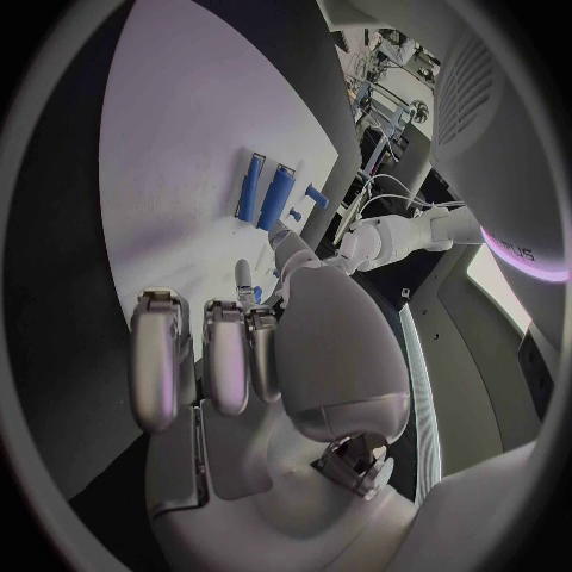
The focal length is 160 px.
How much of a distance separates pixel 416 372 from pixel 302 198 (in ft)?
7.570

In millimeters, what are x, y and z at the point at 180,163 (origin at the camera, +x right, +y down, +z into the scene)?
(-71, -68, 86)

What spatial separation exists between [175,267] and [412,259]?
3.276 metres

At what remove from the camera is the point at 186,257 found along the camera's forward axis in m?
0.140

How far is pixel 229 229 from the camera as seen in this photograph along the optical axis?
176 mm

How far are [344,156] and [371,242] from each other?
19.9cm

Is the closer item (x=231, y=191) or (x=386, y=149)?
(x=231, y=191)

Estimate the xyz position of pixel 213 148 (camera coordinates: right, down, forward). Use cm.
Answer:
(-5.3, -8.6, 10.1)

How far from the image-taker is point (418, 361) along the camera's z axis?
156.6 centimetres

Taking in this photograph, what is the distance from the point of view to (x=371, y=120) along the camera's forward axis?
1.077 metres

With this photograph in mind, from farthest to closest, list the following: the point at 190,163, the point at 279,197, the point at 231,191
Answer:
the point at 279,197
the point at 231,191
the point at 190,163

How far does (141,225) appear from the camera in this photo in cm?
8.4

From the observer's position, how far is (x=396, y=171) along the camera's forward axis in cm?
104.9

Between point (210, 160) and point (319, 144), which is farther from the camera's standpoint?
point (319, 144)

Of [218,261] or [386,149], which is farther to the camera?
[386,149]

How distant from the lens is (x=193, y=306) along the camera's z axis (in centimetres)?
18.6

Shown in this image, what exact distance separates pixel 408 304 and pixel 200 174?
337.5cm

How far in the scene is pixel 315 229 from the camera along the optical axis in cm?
52.9

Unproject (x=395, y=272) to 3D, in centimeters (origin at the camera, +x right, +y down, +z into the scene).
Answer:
(205.3, -19.3, 249.4)

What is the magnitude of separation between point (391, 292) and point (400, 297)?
21.5 cm

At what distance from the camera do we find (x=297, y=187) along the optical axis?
239 mm

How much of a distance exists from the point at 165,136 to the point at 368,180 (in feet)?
4.502

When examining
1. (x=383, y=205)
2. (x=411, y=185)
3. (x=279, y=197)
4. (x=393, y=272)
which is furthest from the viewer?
(x=393, y=272)
